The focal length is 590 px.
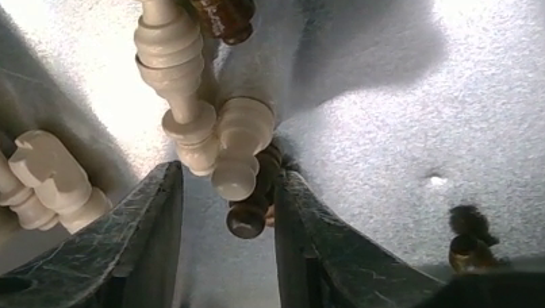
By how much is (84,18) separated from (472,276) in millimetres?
139

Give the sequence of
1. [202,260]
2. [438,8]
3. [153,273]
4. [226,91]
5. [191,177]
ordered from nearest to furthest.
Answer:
[153,273] → [438,8] → [226,91] → [191,177] → [202,260]

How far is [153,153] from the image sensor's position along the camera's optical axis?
7.38 inches

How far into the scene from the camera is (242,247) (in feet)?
0.713

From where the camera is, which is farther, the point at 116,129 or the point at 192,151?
the point at 116,129

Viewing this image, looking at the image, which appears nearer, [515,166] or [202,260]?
[515,166]

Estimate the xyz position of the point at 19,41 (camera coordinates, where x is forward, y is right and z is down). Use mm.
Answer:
(160, -72, -32)

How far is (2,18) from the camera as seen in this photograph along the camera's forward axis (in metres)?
0.155

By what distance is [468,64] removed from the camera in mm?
150

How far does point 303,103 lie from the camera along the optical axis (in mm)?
166

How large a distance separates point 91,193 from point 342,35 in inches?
3.83

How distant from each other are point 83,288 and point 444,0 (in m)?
0.106

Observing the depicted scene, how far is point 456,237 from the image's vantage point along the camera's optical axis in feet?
0.620

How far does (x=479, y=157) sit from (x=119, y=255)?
0.119 meters

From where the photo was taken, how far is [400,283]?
7.8 centimetres

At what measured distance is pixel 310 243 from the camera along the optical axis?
9.5cm

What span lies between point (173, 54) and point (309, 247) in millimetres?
63

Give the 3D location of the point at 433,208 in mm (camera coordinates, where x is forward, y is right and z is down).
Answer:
(191, 51, 17)

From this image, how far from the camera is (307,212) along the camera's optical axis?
11.0cm

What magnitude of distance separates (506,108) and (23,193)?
14.5 cm

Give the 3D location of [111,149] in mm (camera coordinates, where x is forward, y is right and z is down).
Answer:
(188, -53, -2)

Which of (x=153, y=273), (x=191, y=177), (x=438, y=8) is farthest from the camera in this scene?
(x=191, y=177)

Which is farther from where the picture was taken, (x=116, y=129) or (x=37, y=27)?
(x=116, y=129)
